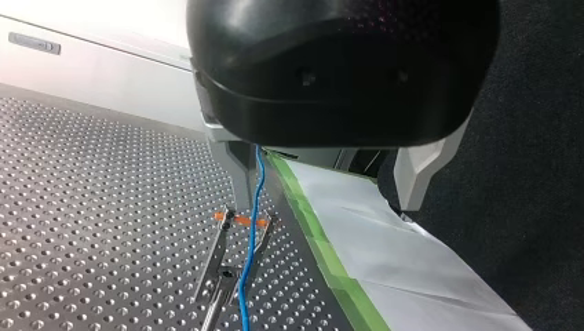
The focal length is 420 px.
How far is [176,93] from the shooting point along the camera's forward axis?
127.7 cm

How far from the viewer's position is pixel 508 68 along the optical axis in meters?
0.780

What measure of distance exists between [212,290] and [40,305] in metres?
0.183

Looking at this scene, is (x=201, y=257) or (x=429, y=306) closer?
(x=201, y=257)

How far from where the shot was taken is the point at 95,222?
0.460 metres

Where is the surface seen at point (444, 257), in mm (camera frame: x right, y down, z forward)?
(269, 143, 765)

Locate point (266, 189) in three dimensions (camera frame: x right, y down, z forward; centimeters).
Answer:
(-5.2, 1.9, 71.3)

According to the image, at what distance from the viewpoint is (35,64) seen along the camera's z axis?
1130 mm

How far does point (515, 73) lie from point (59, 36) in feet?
3.646

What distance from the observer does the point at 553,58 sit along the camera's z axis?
71.9 centimetres

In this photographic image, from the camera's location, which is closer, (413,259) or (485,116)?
(413,259)

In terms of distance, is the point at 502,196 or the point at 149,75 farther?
the point at 149,75

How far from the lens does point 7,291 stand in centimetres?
33.5

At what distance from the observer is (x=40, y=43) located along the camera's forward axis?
43.94 inches

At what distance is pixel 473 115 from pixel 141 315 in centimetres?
71.2

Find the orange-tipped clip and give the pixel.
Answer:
(245, 219)

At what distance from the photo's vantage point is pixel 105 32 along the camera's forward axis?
1.210m

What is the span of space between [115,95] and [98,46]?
0.463 ft
